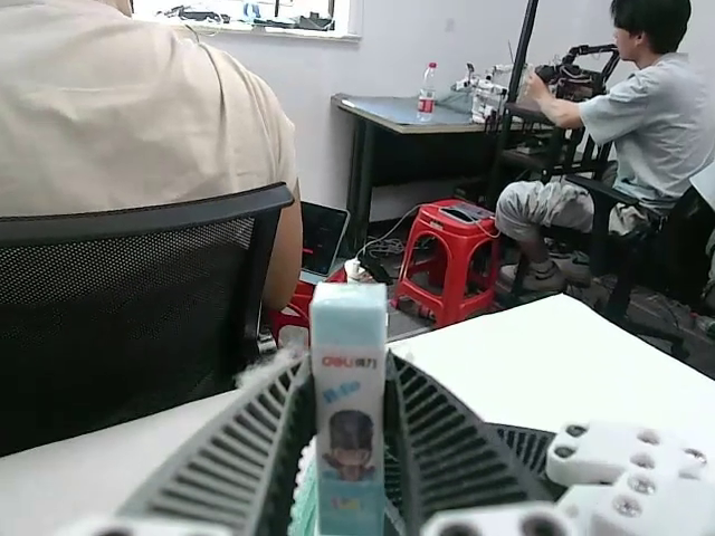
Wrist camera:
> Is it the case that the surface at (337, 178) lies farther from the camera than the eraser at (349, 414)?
yep
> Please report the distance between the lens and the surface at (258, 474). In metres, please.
0.09 metres
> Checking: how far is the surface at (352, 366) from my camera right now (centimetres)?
11 centimetres
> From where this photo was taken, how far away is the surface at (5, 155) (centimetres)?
47 centimetres
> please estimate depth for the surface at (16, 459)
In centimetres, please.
45 centimetres
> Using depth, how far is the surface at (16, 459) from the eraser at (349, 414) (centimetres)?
47 centimetres
